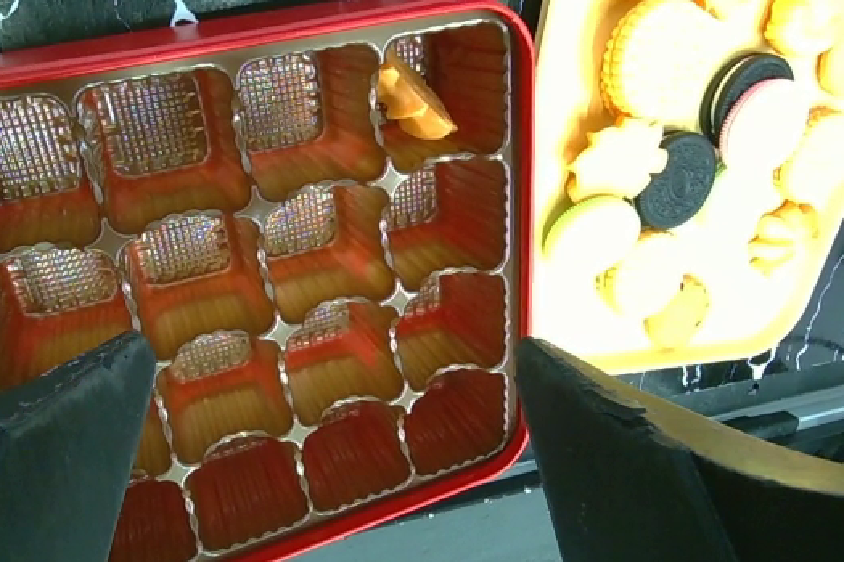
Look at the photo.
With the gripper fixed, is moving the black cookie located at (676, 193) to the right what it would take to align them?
Nope

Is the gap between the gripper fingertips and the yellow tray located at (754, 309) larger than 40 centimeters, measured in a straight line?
Nope

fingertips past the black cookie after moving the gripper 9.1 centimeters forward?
Nope

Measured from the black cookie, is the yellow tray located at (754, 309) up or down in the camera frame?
Down

